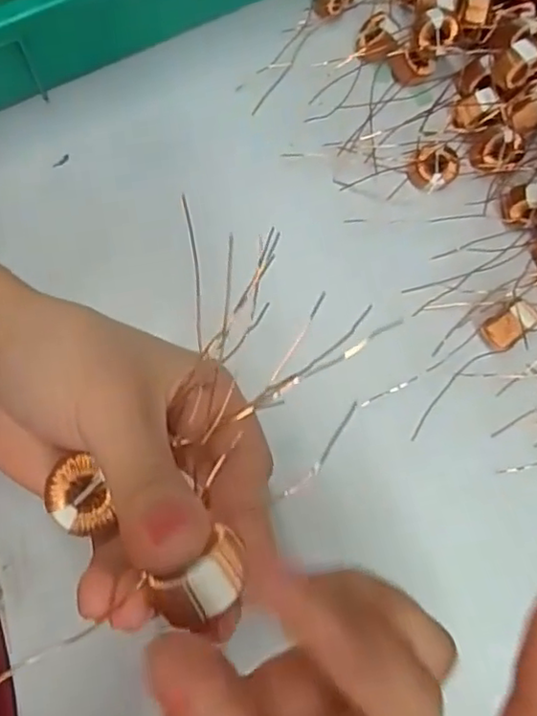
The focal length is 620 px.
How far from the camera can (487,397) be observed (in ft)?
1.036

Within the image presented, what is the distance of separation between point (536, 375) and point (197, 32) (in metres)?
0.271

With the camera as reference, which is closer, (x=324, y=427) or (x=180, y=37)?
(x=324, y=427)

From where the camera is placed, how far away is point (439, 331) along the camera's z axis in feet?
1.074

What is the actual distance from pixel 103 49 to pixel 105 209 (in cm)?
9.3

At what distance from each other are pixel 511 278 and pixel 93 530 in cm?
24.7

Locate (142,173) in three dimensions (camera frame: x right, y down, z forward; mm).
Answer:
(-72, -106, 340)

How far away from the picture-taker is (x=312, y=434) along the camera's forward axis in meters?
0.311

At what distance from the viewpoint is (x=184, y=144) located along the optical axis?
34.2 cm

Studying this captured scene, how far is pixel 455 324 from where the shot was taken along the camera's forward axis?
0.328 metres

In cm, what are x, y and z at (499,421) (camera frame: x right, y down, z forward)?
(10.9, 2.9, 31.6)

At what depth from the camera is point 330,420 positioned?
31.2cm

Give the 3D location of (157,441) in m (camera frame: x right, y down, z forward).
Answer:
(-0.032, 0.023, 0.178)

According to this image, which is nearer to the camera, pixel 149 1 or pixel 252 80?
pixel 149 1

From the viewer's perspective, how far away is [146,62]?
13.89 inches

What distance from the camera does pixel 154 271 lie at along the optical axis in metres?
0.352

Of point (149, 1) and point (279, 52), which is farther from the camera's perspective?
point (279, 52)

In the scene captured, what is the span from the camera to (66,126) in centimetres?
34.1

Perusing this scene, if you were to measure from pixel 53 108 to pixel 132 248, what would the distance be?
0.098 meters

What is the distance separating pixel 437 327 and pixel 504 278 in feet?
0.144

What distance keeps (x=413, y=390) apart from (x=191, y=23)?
248 millimetres
